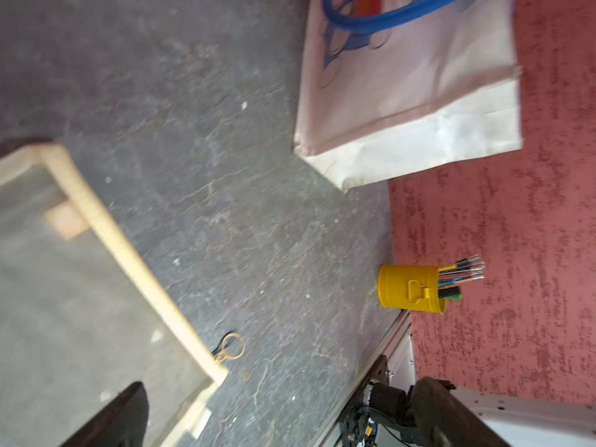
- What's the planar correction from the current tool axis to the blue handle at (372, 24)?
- The gripper should go 0.093 meters to the right and 0.148 meters up.
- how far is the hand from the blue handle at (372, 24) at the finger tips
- It measures 0.332 meters.
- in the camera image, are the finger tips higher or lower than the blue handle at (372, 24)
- In the camera image, the finger tips appear lower than the blue handle at (372, 24).
